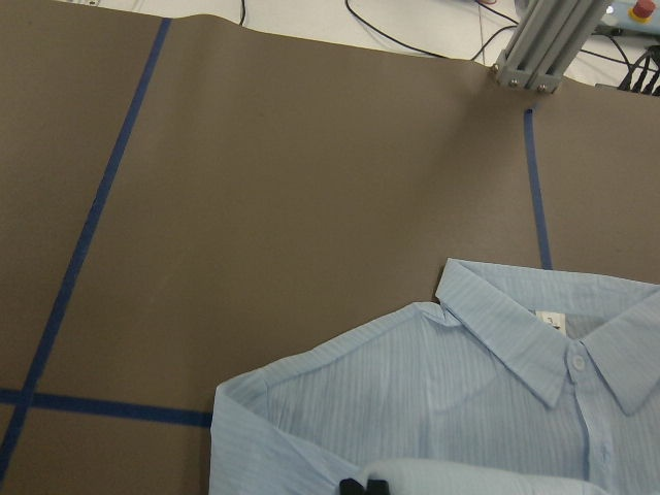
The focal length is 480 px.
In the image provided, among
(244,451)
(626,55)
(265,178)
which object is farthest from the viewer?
(626,55)

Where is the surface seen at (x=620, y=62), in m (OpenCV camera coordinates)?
(0.425, -0.276, 0.701)

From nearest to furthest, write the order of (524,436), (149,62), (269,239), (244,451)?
(244,451) → (524,436) → (269,239) → (149,62)

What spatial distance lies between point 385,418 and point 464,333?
0.301 feet

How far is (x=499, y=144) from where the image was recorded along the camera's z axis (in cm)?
46.5

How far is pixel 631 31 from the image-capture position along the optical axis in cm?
71.3

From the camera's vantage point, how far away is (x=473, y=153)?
0.457 meters

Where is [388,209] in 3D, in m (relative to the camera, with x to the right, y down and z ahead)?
(0.050, -0.035, 0.416)

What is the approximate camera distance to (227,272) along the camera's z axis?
37.1cm

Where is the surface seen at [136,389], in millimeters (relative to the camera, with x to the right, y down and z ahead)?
(-131, 94, 323)

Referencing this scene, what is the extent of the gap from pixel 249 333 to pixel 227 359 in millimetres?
24

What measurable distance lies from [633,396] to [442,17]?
58.8 centimetres

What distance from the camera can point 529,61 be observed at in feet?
1.541

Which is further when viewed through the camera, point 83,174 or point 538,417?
point 83,174

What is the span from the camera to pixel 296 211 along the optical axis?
1.325 ft

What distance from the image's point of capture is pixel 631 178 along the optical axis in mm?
464

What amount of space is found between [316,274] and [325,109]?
0.577 ft

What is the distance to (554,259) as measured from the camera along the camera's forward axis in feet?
1.346

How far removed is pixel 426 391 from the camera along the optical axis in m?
0.343

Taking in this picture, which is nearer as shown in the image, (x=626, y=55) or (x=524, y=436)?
(x=524, y=436)

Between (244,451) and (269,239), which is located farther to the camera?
(269,239)

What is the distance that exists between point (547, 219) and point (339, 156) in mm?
194

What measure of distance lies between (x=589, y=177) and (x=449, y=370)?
24.8 cm
